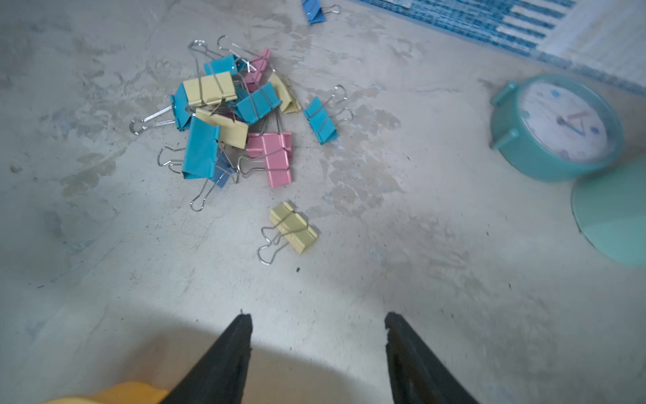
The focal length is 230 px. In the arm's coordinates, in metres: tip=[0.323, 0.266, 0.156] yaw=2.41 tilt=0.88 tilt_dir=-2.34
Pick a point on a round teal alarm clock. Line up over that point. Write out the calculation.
Round teal alarm clock: pixel (560, 126)
Where the gripper would land: (312, 317)
Offset right in the image ≈ 0.288 m
Offset up in the image ≈ 0.194 m
Image right, in the arm's axes = (cos(yaw), sin(yaw)) = (cos(2.41), sin(2.41)) = (-0.744, 0.668)
Image up, in the arm's axes = (-sin(yaw), cos(yaw)) = (-0.668, -0.744)
Move = offset right × image right + offset up × image up = 0.288 × (-0.744, 0.668) + 0.194 × (-0.668, -0.744) = (-0.344, 0.048) m
Target = tip + move = (0.323, 0.266) + (-0.344, 0.048) = (-0.021, 0.314) m
Length of the move = √((-0.344)² + 0.048²) = 0.347 m
Lined up before moving (within 0.02 m)? 0.347 ≥ 0.02, so no
